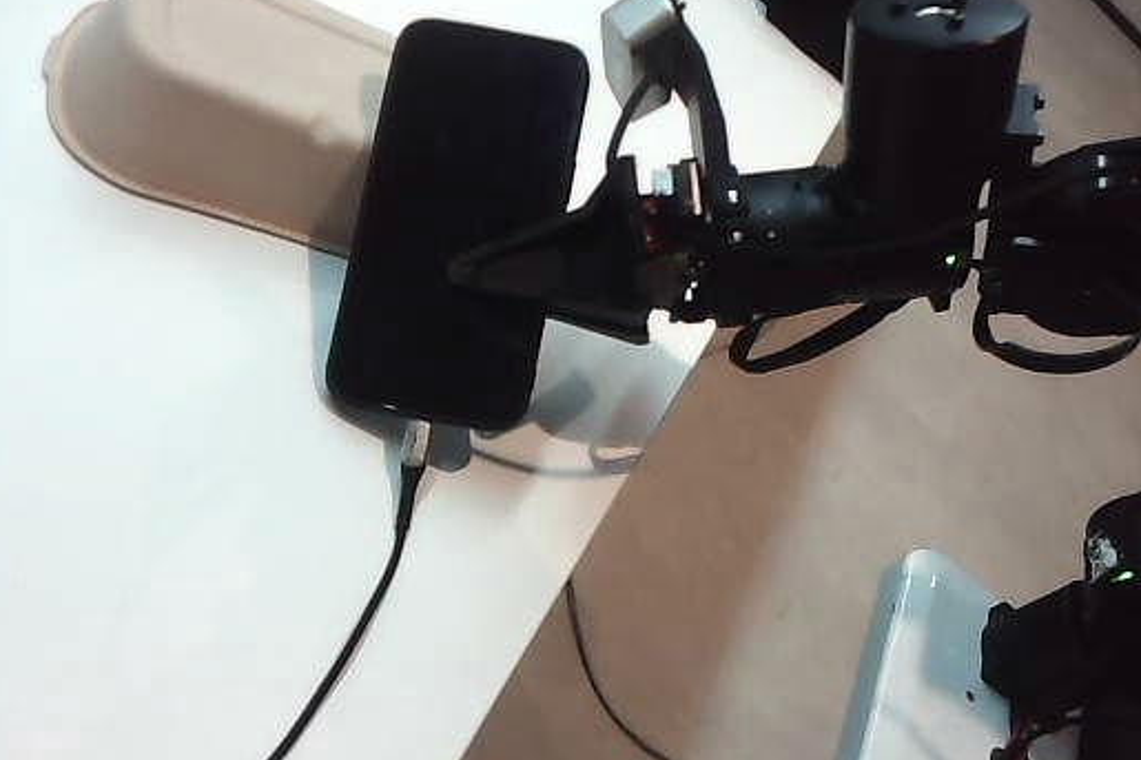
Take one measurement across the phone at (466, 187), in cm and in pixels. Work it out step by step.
Real size ≈ 17.3 cm
Edges: (421, 416), (498, 32)
Size in pixels = sqrt((498 - 421)^2 + (416 - 32)^2) = 392 px
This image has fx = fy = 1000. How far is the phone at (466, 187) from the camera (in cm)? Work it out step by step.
Distance = focal length * real size / size in pixels = 1000 * 17.3 / 392 = 44.1 cm
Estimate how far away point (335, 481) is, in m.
0.39
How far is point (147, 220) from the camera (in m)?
0.40
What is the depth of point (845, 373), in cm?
200.8
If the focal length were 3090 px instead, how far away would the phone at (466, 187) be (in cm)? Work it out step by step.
Distance = focal length * real size / size in pixels = 3090 * 17.3 / 392 = 136.4 cm
